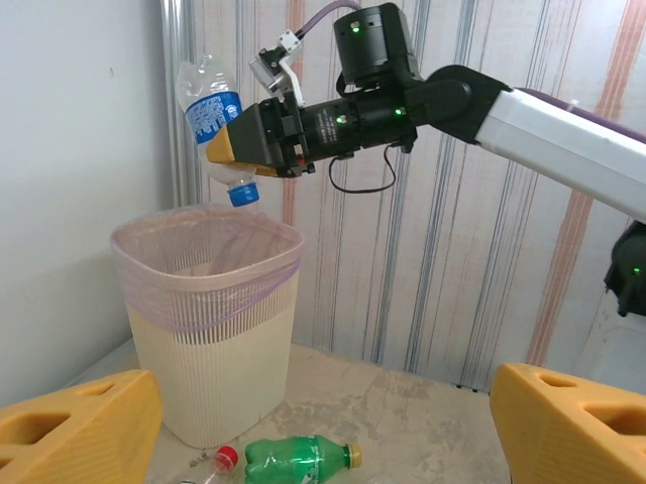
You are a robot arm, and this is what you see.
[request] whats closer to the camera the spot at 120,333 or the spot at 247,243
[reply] the spot at 247,243
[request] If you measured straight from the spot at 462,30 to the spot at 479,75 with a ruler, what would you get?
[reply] 0.363 m
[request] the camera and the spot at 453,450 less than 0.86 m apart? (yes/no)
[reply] yes
